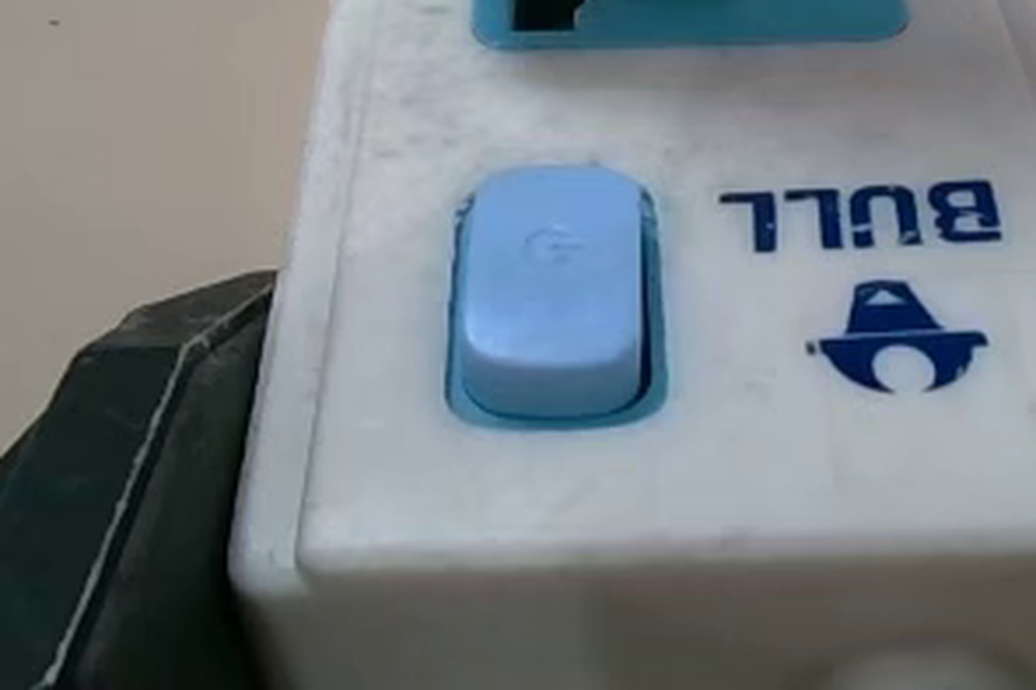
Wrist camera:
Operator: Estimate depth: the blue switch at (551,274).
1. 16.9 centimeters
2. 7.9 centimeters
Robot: 2
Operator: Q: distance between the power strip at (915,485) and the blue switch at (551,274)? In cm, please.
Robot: 2.3 centimeters
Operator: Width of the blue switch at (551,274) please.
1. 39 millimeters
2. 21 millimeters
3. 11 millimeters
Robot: 3
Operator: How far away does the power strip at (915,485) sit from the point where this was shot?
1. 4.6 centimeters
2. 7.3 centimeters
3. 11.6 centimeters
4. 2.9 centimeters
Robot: 2
